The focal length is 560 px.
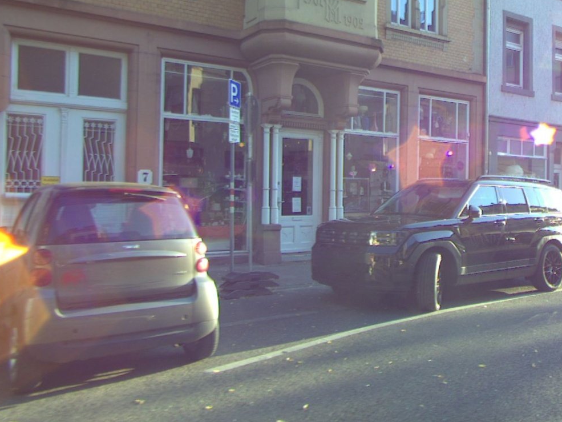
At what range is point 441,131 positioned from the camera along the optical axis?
623 inches

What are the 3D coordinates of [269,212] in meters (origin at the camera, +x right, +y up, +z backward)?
(-0.22, -0.02, -11.58)

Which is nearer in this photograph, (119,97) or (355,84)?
(119,97)

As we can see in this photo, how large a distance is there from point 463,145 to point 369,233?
901 centimetres

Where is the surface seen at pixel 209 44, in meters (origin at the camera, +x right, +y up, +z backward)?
(-1.40, 3.16, -11.09)

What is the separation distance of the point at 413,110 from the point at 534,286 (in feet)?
20.7

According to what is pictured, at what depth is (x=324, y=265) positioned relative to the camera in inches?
293

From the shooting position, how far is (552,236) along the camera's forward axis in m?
9.00

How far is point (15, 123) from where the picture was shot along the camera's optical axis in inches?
386

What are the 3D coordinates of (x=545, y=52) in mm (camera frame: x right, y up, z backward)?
(8088, 4627, -16302)

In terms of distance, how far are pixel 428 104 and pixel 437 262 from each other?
27.3ft

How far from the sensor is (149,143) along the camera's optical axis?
1063 cm

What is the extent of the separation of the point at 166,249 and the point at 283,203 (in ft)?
32.2

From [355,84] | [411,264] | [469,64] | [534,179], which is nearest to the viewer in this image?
[411,264]

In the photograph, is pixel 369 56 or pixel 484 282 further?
pixel 369 56

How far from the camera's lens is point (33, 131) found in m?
9.93

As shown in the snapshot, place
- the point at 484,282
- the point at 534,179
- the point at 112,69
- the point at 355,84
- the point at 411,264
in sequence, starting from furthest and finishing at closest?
1. the point at 534,179
2. the point at 355,84
3. the point at 112,69
4. the point at 484,282
5. the point at 411,264

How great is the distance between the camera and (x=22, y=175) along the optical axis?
9.94 m

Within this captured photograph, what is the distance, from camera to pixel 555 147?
17.8 m

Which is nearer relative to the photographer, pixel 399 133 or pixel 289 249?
pixel 289 249

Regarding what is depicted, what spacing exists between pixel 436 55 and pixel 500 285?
7332 millimetres

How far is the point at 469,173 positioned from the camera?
15.0 metres

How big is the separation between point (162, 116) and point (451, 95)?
776cm
